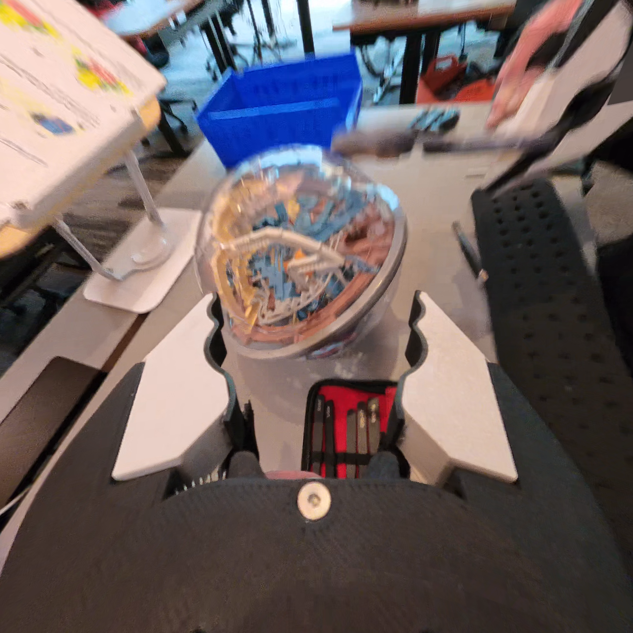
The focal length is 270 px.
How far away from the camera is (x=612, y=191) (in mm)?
1337

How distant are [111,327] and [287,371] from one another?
0.30 m

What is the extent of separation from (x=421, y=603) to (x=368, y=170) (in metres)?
0.56

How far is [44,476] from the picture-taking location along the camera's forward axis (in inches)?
12.16

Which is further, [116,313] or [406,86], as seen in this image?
[406,86]

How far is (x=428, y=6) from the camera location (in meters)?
1.16

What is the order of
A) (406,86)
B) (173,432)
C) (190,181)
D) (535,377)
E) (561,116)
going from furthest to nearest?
(406,86), (190,181), (535,377), (561,116), (173,432)

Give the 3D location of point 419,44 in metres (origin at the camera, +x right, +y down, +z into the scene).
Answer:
(0.484, -1.278, 1.247)

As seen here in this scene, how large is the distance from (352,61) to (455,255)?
48.1 cm

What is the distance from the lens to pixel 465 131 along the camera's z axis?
50.4cm

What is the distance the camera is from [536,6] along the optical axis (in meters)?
1.41

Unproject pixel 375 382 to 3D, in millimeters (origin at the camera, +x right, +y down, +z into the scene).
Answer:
(65, 73, 293)

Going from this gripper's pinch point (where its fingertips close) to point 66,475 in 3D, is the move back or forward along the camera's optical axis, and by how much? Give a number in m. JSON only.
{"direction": "back", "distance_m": 0.095}

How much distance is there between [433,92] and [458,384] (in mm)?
2333

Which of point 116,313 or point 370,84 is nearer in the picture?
point 116,313

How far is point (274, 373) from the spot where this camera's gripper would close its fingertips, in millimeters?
201

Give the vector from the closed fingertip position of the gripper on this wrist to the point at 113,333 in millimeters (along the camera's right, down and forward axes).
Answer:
(-307, 41, 251)

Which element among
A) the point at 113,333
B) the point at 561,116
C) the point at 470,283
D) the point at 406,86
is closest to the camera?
the point at 561,116

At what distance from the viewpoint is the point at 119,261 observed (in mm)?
477

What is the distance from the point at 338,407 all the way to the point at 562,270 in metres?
0.30

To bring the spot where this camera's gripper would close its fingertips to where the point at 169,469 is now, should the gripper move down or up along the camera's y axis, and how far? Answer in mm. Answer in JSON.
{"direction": "down", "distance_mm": 49}

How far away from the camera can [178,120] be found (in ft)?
7.96

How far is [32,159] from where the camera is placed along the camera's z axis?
0.987 ft

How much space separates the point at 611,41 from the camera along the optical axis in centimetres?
15.7

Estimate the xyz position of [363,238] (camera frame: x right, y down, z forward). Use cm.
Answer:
(3.5, -5.7, 19.5)

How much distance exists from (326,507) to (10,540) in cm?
44.7

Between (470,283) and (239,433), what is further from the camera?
(470,283)
